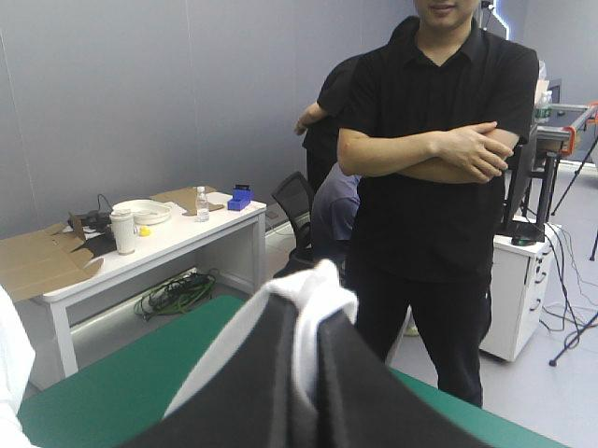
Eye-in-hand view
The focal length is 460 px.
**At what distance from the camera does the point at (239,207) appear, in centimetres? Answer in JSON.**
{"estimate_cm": 239.5}

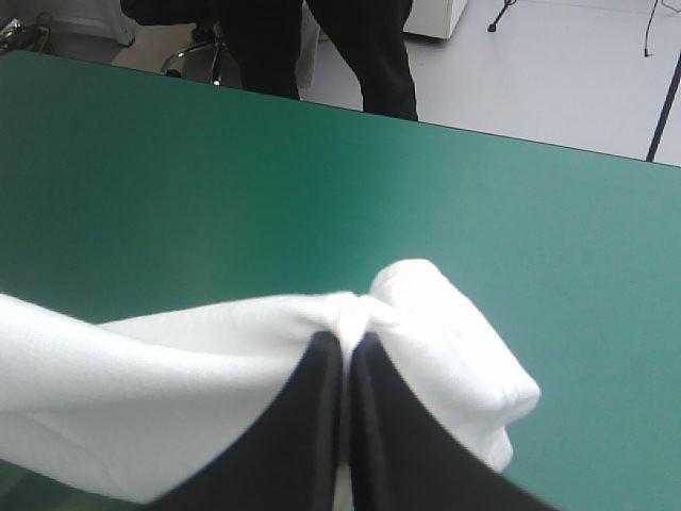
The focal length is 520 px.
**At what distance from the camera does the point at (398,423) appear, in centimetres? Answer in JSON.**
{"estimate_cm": 8.1}

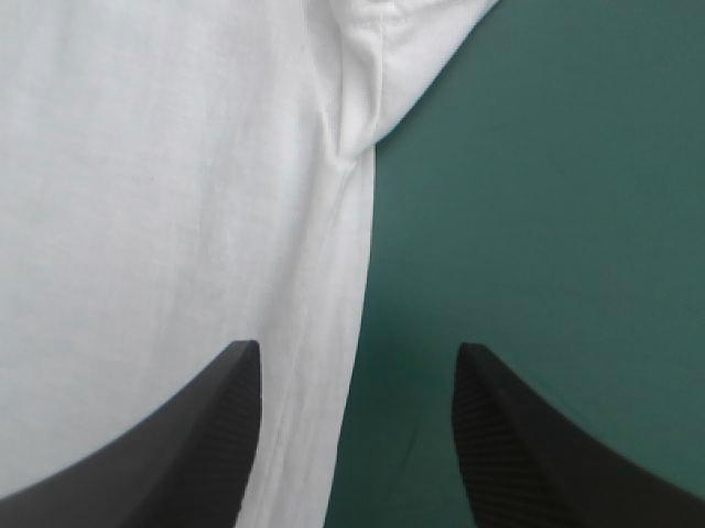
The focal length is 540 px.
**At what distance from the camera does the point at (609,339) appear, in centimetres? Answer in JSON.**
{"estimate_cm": 20.3}

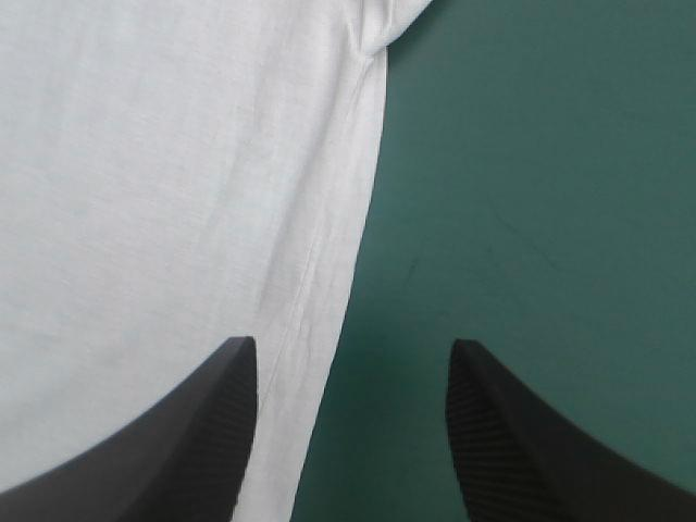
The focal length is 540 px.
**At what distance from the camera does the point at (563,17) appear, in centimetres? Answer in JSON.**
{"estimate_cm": 27.7}

